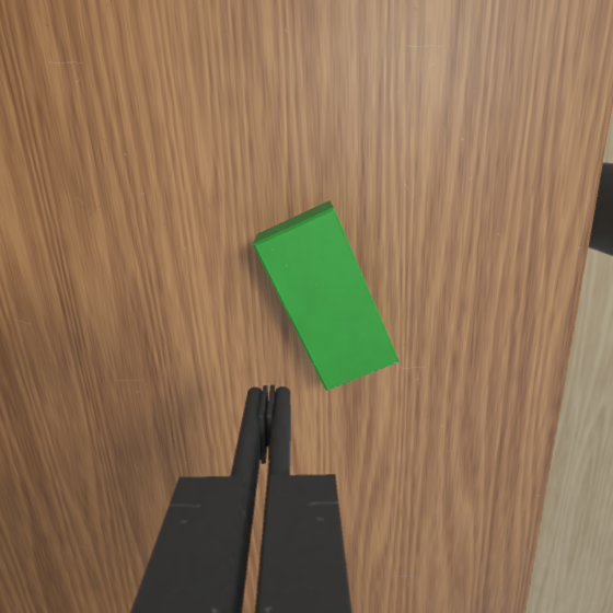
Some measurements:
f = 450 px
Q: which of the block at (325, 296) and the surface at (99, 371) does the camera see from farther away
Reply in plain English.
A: That's the surface at (99, 371).
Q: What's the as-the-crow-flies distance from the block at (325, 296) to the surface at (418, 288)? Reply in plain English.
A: Approximately 6.5 cm.
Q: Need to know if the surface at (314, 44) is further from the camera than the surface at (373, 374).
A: no
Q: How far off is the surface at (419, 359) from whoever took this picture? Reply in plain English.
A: 27.8 cm or so.
